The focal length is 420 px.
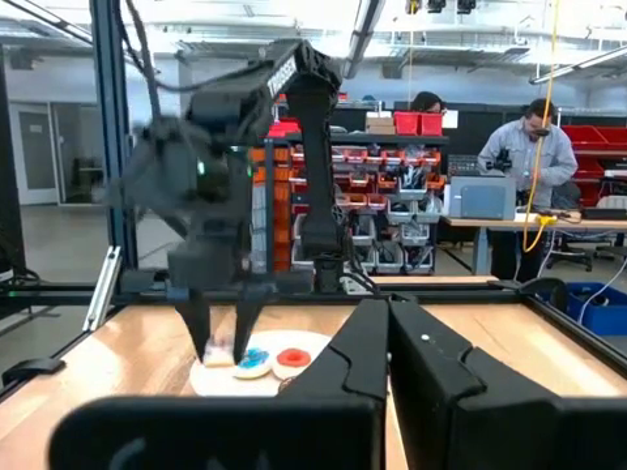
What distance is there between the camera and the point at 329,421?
35 millimetres

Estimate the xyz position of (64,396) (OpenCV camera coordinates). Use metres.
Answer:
(-0.285, 0.186, 0.500)

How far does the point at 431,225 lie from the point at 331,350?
100.39 inches

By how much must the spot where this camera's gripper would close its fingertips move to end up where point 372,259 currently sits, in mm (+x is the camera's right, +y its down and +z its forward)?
(353, 130, 2462)

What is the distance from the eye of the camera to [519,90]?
16.122 ft

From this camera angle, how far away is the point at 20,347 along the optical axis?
8.485ft

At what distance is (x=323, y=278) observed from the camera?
31.28 inches

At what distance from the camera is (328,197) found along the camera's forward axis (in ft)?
2.365

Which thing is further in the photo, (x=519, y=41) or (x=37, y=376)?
(x=519, y=41)

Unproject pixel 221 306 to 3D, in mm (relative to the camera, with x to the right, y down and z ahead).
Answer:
(-167, 131, 788)

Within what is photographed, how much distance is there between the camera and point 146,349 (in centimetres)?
61.6

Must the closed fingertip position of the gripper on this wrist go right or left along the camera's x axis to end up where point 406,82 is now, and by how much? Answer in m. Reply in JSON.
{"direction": "right", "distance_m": 1.106}

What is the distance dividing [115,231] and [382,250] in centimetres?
196.6

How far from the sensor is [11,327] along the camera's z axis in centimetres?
287.3

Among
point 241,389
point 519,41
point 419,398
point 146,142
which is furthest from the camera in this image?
point 519,41

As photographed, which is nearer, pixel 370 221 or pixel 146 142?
pixel 146 142

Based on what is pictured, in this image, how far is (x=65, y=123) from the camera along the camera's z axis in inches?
204.37

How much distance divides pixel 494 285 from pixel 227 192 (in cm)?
66.2

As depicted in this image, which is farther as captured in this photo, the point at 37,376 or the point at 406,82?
the point at 406,82

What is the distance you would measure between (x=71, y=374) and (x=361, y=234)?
213.4 centimetres

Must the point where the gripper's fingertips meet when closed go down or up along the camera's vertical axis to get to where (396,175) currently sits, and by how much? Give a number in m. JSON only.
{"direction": "up", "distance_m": 0.385}

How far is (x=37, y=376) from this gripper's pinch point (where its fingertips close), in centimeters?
59.3

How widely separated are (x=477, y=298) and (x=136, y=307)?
63.9cm

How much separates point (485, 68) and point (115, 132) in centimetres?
514.0

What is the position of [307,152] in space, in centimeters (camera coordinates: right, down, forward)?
(-0.8, -13.6, 69.5)

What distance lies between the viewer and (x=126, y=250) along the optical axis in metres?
0.789

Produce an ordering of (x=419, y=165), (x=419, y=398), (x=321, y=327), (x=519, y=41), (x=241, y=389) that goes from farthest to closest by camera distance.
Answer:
(x=519, y=41)
(x=419, y=165)
(x=321, y=327)
(x=241, y=389)
(x=419, y=398)
